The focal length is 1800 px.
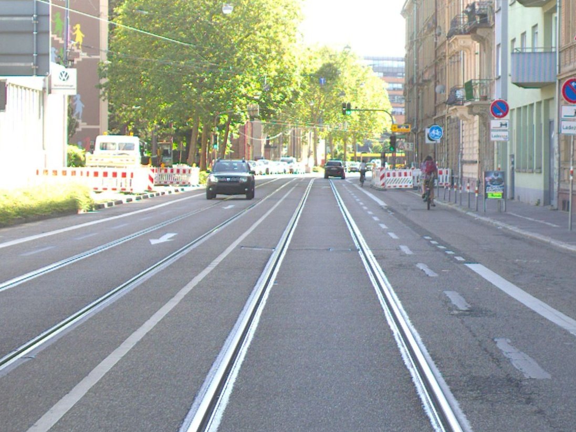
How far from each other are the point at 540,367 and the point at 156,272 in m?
11.3

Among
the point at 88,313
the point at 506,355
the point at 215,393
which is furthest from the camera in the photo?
the point at 88,313

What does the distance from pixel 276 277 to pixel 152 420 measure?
42.4 feet

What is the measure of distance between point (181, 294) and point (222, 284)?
178 centimetres

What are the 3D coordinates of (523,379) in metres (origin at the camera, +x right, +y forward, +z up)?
(1.65, 12.62, -1.14)

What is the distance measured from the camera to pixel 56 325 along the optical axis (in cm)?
1643

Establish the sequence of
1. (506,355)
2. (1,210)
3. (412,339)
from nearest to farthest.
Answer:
(506,355) → (412,339) → (1,210)

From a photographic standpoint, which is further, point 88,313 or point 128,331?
point 88,313

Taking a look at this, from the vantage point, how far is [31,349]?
1425 cm

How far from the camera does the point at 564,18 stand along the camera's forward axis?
59.9m

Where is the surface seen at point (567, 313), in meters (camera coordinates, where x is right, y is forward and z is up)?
(2.90, 18.62, -1.01)

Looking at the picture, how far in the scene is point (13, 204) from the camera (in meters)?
41.7

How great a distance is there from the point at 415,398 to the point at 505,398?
0.60 meters

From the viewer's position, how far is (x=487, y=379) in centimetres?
1261

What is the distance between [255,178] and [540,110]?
12.1m

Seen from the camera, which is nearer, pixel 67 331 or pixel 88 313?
pixel 67 331

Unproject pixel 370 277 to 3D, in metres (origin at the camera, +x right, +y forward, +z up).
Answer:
(1.09, 23.70, -0.80)

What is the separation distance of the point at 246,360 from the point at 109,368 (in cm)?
135

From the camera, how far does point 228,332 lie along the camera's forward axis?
15928 mm

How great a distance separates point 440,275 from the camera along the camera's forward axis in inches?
960

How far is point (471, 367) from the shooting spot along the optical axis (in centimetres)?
1341

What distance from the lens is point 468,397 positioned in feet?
38.6

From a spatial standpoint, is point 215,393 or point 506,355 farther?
point 506,355
